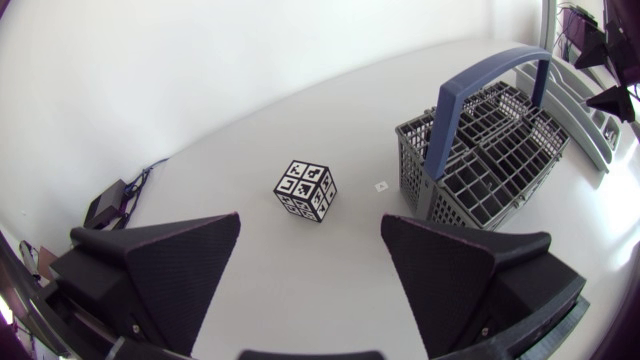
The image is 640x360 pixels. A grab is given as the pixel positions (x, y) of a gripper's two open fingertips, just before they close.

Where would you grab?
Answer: [[304, 220], [336, 173]]

